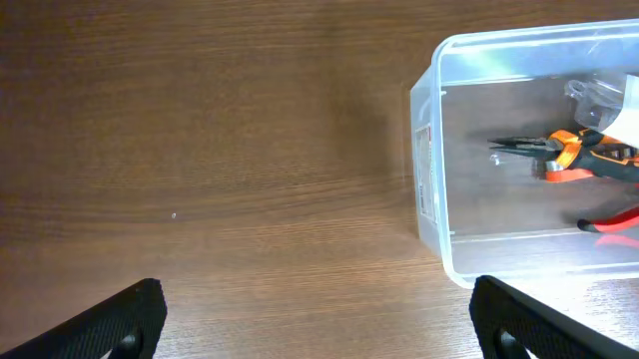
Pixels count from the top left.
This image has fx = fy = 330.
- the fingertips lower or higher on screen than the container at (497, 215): lower
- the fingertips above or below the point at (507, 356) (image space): above
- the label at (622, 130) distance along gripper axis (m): 0.205
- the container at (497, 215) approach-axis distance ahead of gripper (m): 0.212
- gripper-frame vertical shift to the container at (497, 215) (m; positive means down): 0.107
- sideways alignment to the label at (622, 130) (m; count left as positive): -0.267
